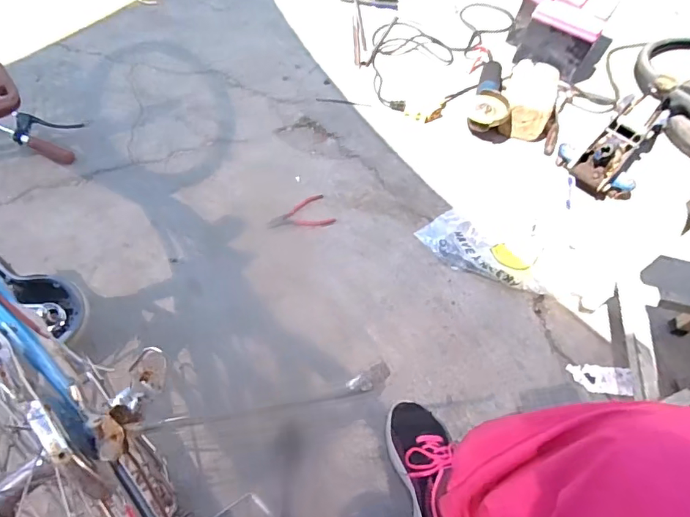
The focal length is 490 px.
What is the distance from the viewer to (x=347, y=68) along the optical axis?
1370mm

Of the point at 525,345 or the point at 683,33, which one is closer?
the point at 525,345

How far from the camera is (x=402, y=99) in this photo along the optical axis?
1.29m

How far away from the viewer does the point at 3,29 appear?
121.8cm

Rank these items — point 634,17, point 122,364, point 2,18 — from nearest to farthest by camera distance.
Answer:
point 122,364, point 2,18, point 634,17

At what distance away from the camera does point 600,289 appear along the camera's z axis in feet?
3.15

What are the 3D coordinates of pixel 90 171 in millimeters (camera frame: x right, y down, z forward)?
(-600, -205, 1095)

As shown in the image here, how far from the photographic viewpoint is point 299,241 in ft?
3.39

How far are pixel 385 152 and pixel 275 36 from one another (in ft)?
1.76

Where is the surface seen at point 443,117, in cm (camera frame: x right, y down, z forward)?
(25.1, -36.5, 127.4)

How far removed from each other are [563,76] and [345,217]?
0.79 m

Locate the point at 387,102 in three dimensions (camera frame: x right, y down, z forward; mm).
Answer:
(109, -411, 1288)

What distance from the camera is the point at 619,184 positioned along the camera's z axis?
3.736ft

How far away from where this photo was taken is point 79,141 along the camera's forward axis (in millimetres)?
1137

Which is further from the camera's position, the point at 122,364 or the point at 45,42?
the point at 45,42

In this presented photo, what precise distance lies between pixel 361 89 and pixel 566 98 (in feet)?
1.76

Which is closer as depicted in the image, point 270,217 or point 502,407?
point 502,407

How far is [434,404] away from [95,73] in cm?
120.1

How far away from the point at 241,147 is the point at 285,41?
0.44 m

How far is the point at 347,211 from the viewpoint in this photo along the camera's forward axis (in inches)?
42.58

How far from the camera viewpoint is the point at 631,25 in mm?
1565

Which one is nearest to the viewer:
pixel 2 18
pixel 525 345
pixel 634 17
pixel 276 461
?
pixel 276 461

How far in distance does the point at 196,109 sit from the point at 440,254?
2.393ft
